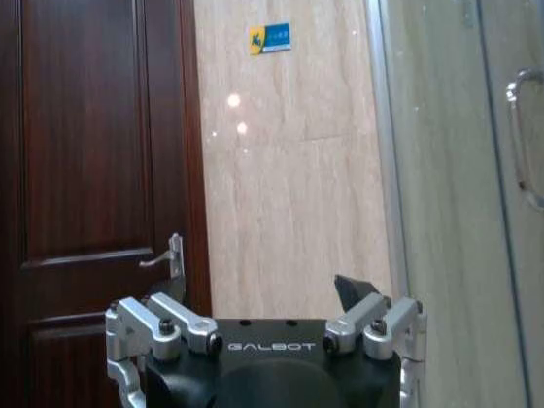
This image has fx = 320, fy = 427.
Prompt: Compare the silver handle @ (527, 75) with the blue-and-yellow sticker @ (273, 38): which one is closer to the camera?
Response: The silver handle, it seems.

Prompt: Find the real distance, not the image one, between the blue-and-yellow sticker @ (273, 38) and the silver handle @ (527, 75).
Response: That's roughly 62.3 cm.

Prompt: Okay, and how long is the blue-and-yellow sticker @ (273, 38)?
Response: close to 12.2 cm

